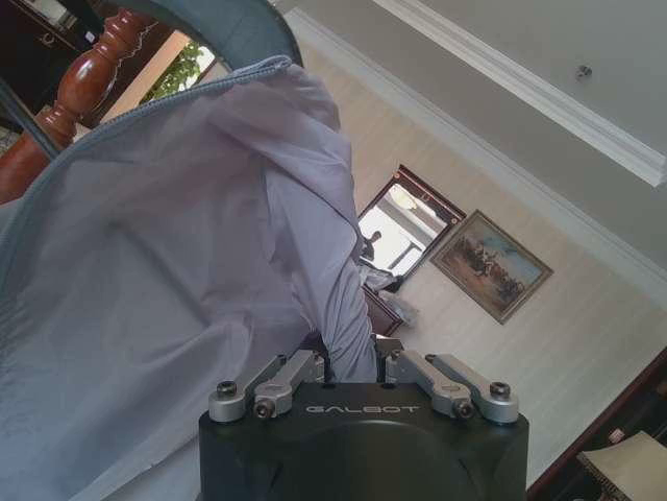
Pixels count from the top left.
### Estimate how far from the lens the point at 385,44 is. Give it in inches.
about 136.4 in

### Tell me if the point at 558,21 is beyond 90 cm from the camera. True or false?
true

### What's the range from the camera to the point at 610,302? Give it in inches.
about 128.7 in

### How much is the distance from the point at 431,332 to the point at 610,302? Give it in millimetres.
about 1438 mm

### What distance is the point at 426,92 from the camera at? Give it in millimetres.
about 3657 mm

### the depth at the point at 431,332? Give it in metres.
about 3.575 m

